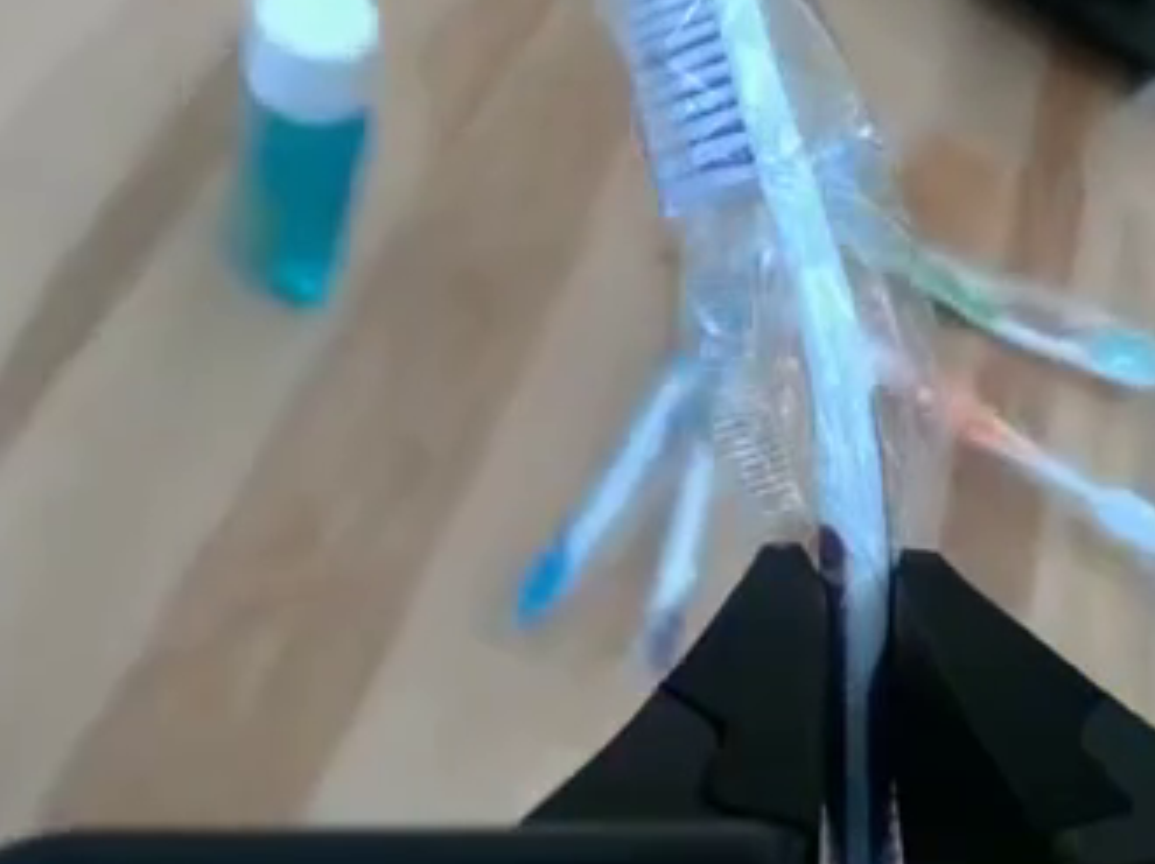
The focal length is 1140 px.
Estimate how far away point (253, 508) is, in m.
0.257
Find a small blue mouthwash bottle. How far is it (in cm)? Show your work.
Position in the image: (309, 36)
Opposite edges: (244, 130), (373, 139)
Size in the image = √((373 - 244)² + (139 - 130)²) = 129 px
True size ≈ 2.5 cm
Depth = focal length × true size / size in the image = 1140 × 2.5 / 129 = 22.1 cm
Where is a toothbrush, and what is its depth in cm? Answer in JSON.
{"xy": [558, 568], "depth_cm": 27.3}
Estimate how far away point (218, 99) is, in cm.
29.3
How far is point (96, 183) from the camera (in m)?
0.271
